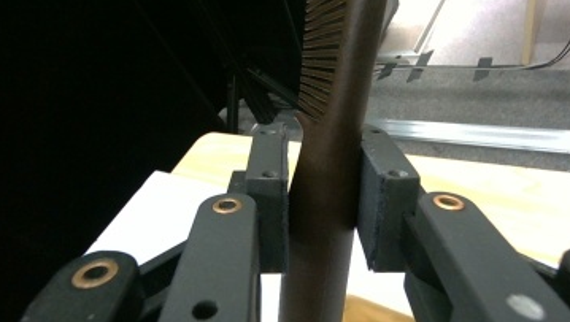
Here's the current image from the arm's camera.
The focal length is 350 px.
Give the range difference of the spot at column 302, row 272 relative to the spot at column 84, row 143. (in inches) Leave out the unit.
-37.3
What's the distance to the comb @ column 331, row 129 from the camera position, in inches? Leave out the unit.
3.6
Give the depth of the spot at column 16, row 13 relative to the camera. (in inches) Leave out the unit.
34.4
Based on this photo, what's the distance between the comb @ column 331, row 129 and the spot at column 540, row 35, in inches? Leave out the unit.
67.0
